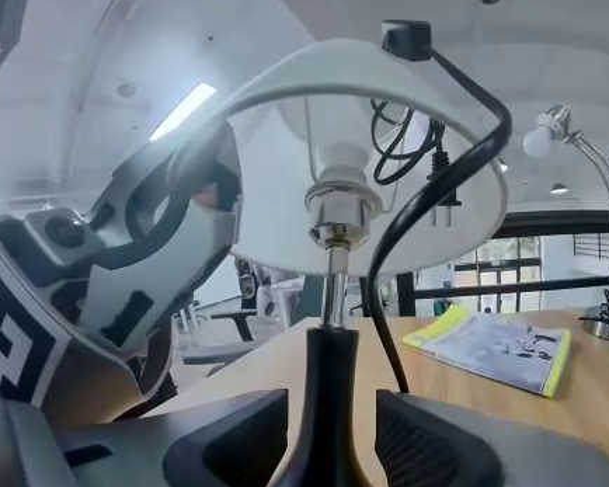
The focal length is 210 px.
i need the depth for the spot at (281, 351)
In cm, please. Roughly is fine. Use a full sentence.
The range from the camera to the spot at (281, 351) is 43 cm.
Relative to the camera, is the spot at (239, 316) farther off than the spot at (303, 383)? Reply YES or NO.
YES
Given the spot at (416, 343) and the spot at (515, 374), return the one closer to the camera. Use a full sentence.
Of the spot at (416, 343) and the spot at (515, 374), nearest the camera position is the spot at (515, 374).
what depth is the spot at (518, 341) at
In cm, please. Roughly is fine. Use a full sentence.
From the lens, the spot at (518, 341) is about 22 cm away.
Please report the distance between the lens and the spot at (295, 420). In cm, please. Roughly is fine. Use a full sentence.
The distance between the camera and the spot at (295, 420) comes out to 20 cm.
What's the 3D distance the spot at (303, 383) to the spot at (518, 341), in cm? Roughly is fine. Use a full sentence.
The 3D distance between the spot at (303, 383) and the spot at (518, 341) comes to 37 cm.
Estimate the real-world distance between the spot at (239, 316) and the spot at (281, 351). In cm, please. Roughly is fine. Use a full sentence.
A straight line from the spot at (239, 316) to the spot at (281, 351) would be 73 cm long.
